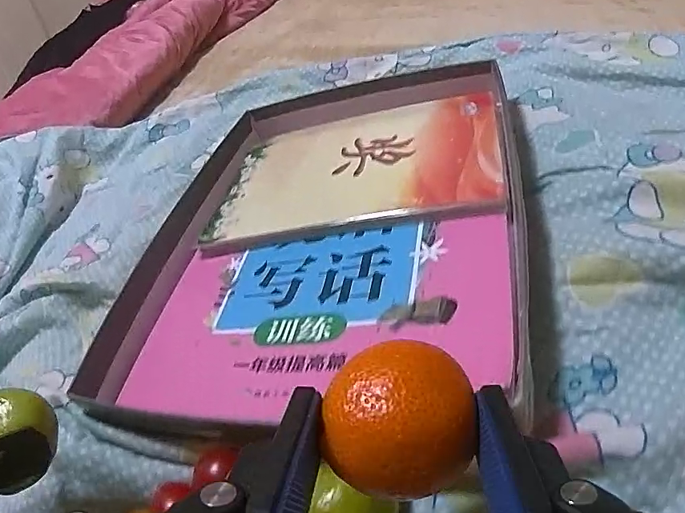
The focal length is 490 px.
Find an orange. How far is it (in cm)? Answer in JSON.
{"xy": [397, 418], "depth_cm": 10.3}
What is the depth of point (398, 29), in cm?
57.3
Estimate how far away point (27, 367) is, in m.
0.28
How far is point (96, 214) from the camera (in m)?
0.40
